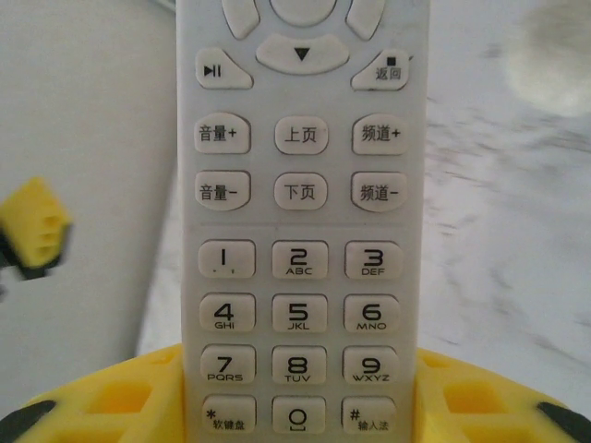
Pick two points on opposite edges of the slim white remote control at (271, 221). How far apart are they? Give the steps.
Real size ~ 4.6 cm
Opposite edges: (183, 221), (421, 221)
Apparent size = 421 - 183 = 238 px
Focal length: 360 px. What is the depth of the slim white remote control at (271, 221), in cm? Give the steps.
Depth = focal length * real size / apparent size = 360 * 4.6 / 238 = 7.0 cm
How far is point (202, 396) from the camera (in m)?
0.073
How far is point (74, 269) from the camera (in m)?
0.645
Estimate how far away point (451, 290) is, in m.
0.292
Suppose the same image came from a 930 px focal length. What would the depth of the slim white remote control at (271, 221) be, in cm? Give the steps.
Depth = focal length * real size / apparent size = 930 * 4.6 / 238 = 18.0 cm
